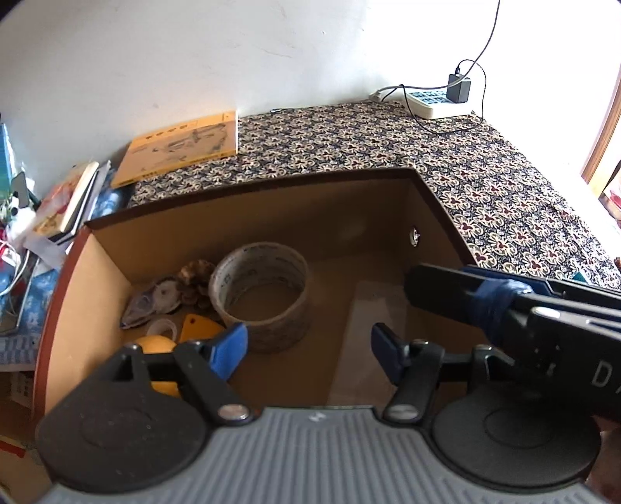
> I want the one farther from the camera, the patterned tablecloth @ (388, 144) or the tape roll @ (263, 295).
The patterned tablecloth
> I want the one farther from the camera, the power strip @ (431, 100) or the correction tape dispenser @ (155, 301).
The power strip
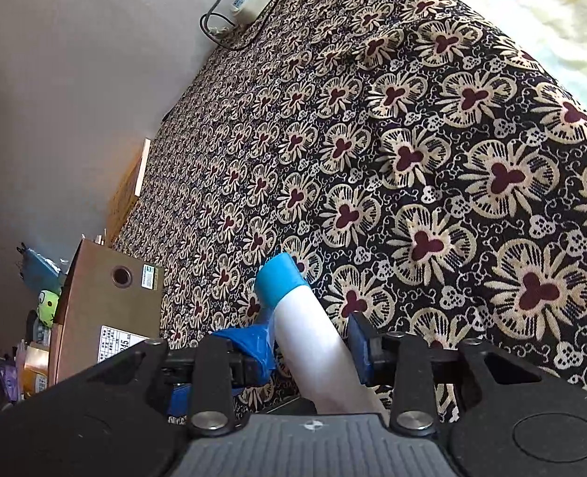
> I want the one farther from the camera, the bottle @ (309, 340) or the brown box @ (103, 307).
The brown box
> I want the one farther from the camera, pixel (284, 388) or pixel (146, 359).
Pixel (284, 388)
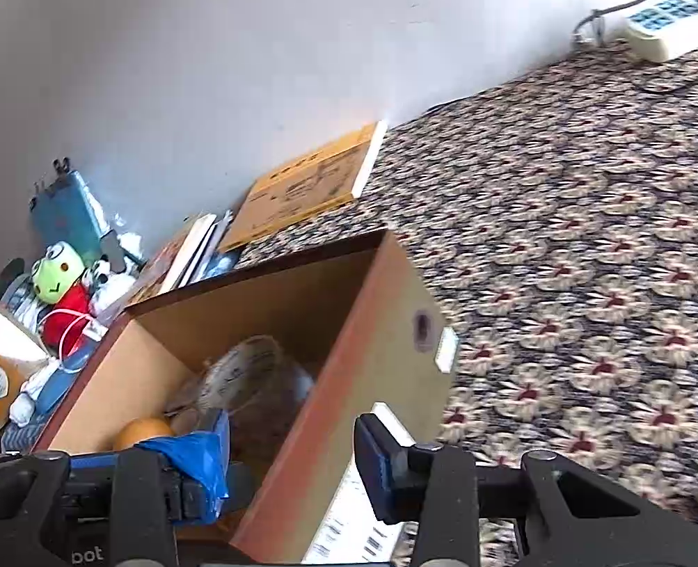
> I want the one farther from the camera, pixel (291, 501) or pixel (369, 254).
Pixel (369, 254)
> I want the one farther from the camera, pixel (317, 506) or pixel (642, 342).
Pixel (642, 342)
